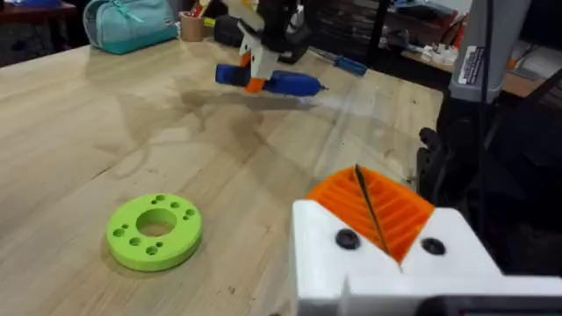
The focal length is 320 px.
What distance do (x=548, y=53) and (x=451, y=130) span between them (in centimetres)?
142.8

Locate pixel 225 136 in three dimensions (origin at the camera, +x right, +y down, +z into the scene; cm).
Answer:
(-8.5, -3.9, 50.7)

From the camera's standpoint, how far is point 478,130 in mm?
396

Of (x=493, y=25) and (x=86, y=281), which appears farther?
(x=493, y=25)

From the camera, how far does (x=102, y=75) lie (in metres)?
0.591

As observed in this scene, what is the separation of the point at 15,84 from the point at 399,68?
119.4 cm

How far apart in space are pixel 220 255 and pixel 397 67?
1.172m

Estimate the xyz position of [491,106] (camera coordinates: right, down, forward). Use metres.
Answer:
(0.265, -0.068, 0.398)

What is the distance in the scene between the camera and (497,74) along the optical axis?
14.87 inches

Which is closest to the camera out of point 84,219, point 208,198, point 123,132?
point 84,219

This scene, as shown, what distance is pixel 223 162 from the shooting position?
0.452 metres

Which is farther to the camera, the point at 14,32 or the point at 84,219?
the point at 14,32

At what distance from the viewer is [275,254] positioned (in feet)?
1.129

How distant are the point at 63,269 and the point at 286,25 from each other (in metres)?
0.450

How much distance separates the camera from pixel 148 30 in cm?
73.1

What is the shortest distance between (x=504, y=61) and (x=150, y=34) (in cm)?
69.3

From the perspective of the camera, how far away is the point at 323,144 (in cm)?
54.1

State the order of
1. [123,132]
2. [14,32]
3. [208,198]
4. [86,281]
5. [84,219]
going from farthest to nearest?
[14,32] > [123,132] > [208,198] > [84,219] > [86,281]

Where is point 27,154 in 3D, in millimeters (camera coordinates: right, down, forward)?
(-308, -8, 392)

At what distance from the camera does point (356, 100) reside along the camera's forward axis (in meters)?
0.716

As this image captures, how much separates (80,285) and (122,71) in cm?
46.2

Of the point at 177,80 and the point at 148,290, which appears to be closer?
the point at 148,290

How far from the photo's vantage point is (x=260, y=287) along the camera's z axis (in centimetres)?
31.0
